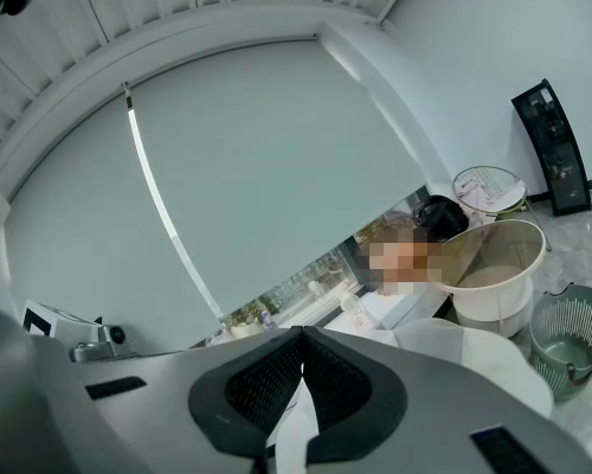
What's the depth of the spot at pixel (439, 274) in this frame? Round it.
36 inches
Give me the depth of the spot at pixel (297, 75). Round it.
45 inches
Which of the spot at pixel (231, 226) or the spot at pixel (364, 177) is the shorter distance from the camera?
the spot at pixel (231, 226)
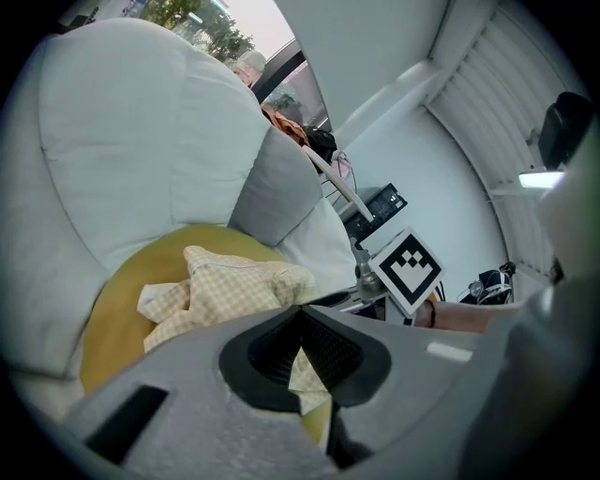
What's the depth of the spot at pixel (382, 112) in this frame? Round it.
42 inches
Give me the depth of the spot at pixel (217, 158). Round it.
8 inches
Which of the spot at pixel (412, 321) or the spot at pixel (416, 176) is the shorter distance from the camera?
the spot at pixel (412, 321)
